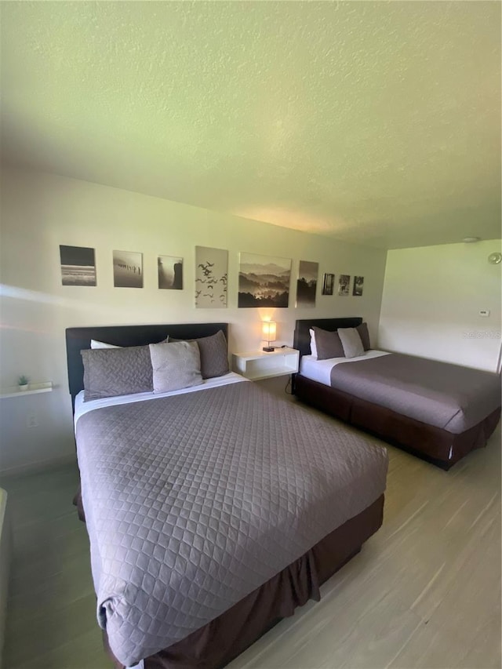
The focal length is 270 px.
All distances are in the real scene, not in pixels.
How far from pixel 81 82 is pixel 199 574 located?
72.2 inches

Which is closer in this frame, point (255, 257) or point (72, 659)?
point (72, 659)

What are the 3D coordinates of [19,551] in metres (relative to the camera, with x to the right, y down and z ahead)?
(-1.31, 1.23, 1.50)

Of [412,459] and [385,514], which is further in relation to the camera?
[412,459]

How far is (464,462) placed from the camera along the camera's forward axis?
2.44 m

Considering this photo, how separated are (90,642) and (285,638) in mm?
834

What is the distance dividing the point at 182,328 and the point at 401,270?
3.62 metres

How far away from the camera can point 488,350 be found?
344 cm

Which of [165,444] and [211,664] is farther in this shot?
[165,444]

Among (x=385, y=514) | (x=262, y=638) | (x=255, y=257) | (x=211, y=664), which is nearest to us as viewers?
(x=211, y=664)

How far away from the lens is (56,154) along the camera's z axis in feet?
5.38

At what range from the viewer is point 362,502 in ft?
4.44

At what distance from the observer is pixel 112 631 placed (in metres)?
0.77

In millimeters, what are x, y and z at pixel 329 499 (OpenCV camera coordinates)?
(355, 752, 1204)

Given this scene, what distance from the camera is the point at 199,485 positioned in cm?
117

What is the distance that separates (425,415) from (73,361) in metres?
3.03

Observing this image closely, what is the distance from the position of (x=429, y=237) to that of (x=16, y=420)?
15.5 ft

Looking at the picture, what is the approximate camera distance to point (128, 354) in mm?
2129

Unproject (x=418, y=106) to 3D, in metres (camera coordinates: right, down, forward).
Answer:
(0.69, -0.95, 1.10)

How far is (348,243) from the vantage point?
3.86 metres

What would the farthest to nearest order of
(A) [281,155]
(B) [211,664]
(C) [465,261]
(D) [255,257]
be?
(C) [465,261], (D) [255,257], (A) [281,155], (B) [211,664]

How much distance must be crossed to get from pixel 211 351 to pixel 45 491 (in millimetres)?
1614

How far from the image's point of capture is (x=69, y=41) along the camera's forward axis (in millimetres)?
856
